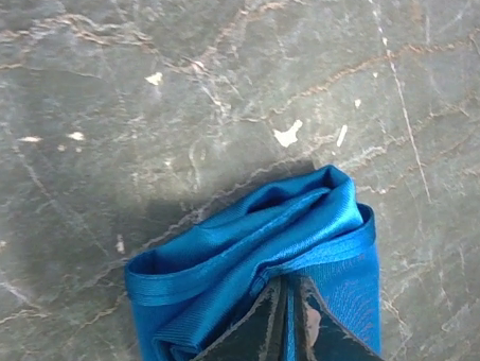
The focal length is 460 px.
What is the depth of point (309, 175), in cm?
15.6
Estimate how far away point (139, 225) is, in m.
0.134
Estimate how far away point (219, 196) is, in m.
0.146
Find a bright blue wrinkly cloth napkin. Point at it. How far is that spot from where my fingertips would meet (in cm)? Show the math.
Where the fingertips would meet: at (289, 287), depth ~ 14.9 cm
Bright blue wrinkly cloth napkin: at (299, 227), depth ~ 14.5 cm
Forward = object depth - fingertip depth = 14.5 - 14.9 = -0.4 cm
Right of the fingertips ~ 0.3 cm
Down from the fingertips ~ -1.9 cm
Distance = sqrt(forward**2 + right**2 + down**2) = sqrt((-0.4)**2 + 0.3**2 + (-1.9)**2) = 2.0 cm
